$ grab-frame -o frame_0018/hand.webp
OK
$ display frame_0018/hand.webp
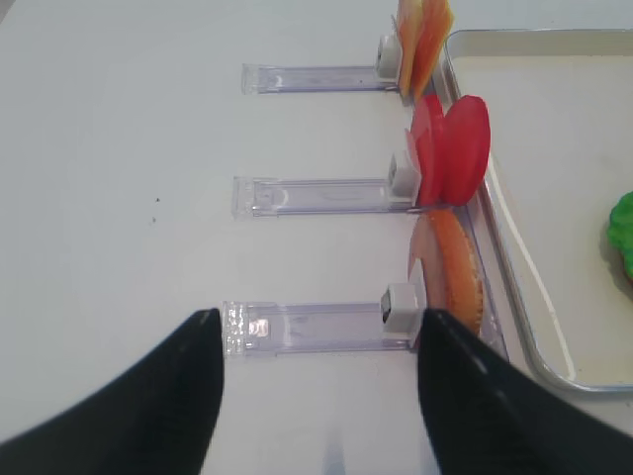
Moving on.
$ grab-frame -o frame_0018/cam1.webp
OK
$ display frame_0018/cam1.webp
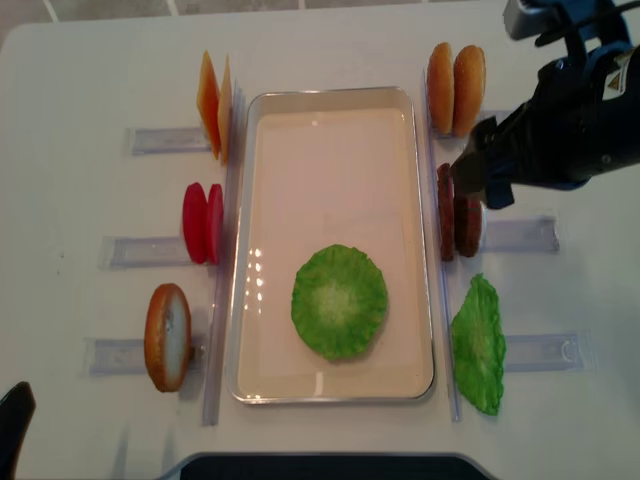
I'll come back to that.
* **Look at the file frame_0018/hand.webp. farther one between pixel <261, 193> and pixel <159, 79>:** Pixel <159, 79>
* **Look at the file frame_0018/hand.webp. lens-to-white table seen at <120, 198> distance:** 14.4 inches
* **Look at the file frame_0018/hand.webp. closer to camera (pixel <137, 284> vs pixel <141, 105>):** Pixel <137, 284>
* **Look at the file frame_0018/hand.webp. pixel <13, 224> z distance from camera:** 14.1 inches
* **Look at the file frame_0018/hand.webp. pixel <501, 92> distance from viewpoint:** 16.0 inches
